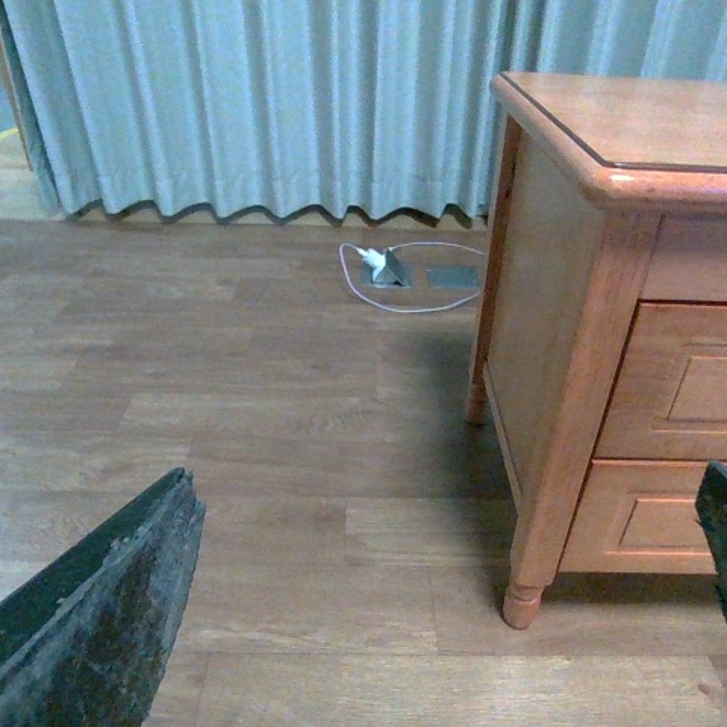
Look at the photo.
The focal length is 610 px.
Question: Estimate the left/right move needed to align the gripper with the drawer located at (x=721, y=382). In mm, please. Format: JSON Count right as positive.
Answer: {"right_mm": 256}

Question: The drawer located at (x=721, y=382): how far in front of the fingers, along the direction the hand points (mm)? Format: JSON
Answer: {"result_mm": 324}

